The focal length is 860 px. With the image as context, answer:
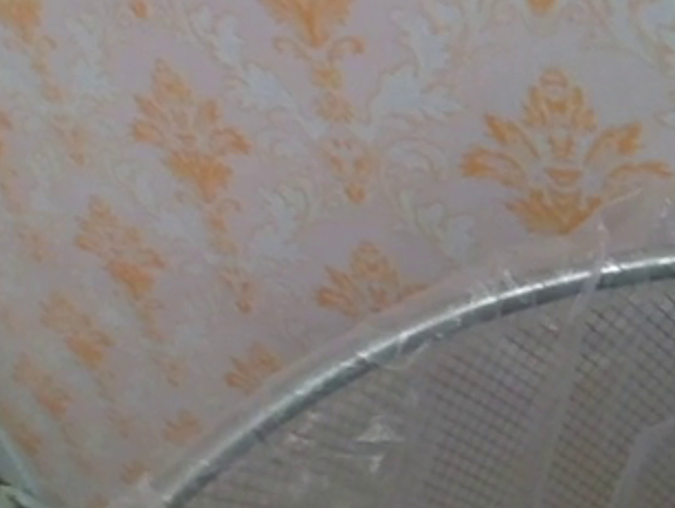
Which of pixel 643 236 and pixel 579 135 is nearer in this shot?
pixel 643 236

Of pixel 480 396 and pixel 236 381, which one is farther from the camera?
pixel 236 381

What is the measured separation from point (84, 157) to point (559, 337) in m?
0.23

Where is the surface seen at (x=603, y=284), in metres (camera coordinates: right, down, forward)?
(0.059, 0.007, 0.190)

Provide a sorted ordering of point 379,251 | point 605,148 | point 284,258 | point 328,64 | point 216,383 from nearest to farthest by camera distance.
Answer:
1. point 605,148
2. point 328,64
3. point 379,251
4. point 284,258
5. point 216,383

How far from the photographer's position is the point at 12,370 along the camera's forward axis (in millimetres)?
542

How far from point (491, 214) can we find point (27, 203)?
0.25 metres

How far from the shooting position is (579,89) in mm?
208

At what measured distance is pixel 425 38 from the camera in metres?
0.23

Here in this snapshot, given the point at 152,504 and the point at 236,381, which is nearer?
the point at 152,504

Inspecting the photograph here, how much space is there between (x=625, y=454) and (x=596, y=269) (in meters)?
0.05

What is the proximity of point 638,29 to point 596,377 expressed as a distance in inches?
3.14

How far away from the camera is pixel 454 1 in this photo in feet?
0.70

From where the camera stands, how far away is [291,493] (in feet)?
0.58

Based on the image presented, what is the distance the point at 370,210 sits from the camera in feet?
0.90

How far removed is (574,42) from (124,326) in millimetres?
283

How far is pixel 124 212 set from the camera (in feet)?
1.18

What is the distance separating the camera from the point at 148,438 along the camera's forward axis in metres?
0.48

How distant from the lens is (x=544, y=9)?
0.20 metres

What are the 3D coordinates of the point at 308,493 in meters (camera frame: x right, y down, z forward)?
(-0.006, 0.051, 0.181)

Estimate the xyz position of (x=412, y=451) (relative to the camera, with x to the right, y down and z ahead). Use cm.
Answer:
(1.7, 4.5, 19.4)

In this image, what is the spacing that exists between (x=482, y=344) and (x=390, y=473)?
36mm

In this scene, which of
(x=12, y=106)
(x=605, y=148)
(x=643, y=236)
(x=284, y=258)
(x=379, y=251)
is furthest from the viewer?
(x=12, y=106)
